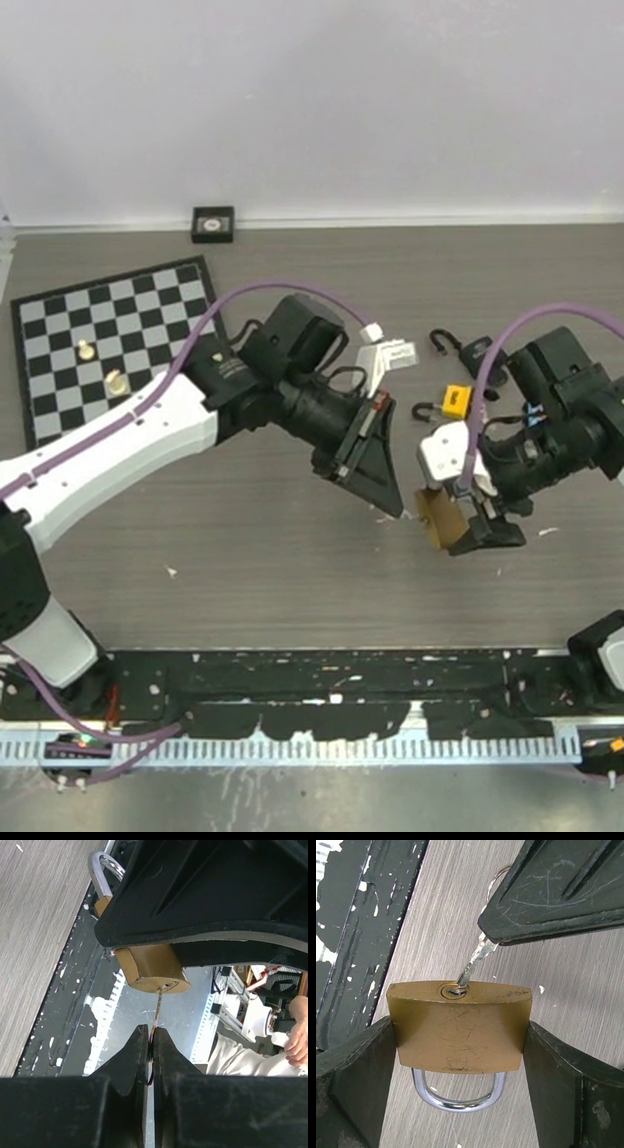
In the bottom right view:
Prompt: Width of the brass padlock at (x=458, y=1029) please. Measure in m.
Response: I'd put it at 0.06 metres.

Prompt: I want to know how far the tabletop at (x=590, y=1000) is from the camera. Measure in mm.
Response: Maybe 361 millimetres.

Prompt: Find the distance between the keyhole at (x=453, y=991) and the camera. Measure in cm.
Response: Close to 13 centimetres.

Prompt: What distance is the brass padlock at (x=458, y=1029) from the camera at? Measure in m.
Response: Estimated at 0.13 metres.

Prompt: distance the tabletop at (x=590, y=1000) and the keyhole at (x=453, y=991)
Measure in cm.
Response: Somewhere around 29 centimetres.

